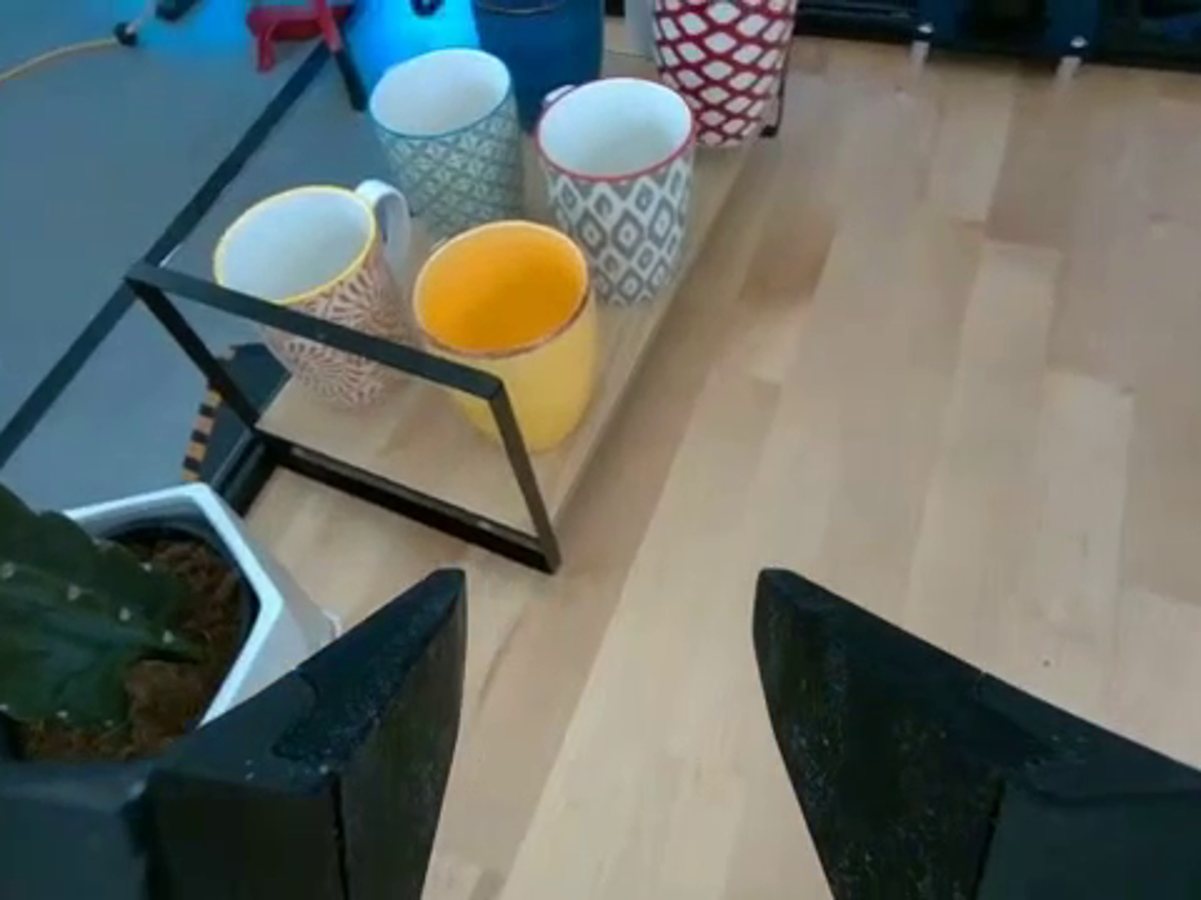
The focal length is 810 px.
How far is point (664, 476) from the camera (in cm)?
48.6
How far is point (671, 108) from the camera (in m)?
0.428
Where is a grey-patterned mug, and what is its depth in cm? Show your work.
Location: (444, 116)
Edges: (389, 159), (516, 121)
Apparent span = sqrt((516 - 389)**2 + (159 - 121)**2) = 133 px
Real span ~ 7.6 cm
Depth = focal length * real span / apparent span = 810 * 7.6 / 133 = 46.3 cm
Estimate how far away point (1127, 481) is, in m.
0.440
